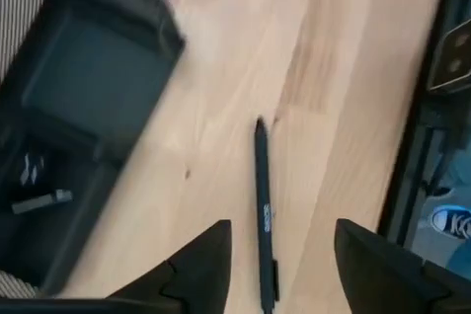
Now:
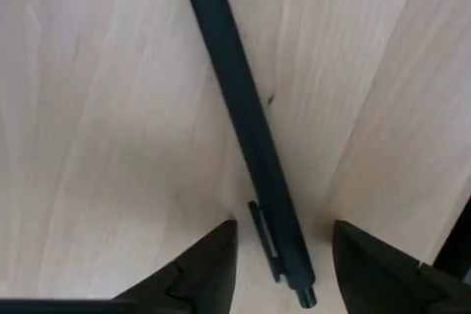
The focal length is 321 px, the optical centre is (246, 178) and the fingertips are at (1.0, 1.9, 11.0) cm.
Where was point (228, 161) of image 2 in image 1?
[255, 250]
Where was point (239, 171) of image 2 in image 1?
[258, 254]
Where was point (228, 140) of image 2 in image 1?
[255, 236]
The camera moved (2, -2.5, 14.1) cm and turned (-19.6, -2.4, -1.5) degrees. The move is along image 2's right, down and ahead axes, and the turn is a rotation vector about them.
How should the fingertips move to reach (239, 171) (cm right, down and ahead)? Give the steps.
Match in image 1: (258, 254)
Lens distortion: small
Without the rotation = (258, 254) rotated by (19.6, 2.4, 1.5) degrees = (271, 143)
Shift in x = 271 − 239 = 32 px
Pixels from centre = 271 − 246 = 25 px
Depth = (focal length × move right − pixels from centre × move ahead) / shift = (321 × 2 − 25 × 14.1) / 32 = (642 − 352.5) / 32 = 289.5 / 32 = 9.0 cm
Right of the camera = (x − centre x) × depth / focal length = (239 − 246) × 9.0 / 321 = -0.2 cm
Down from the camera = (y − centre y) × depth / focal length = (171 − 178) × 9.0 / 321 = -0.2 cm
Offset = (right, down, depth) − fingertips = (-0.2, -0.2, 9.0) − (1.0, 1.9, 11.0) = (-1.2, -2.1, -2.0) cm
Would closing now pinch that exact spot? no
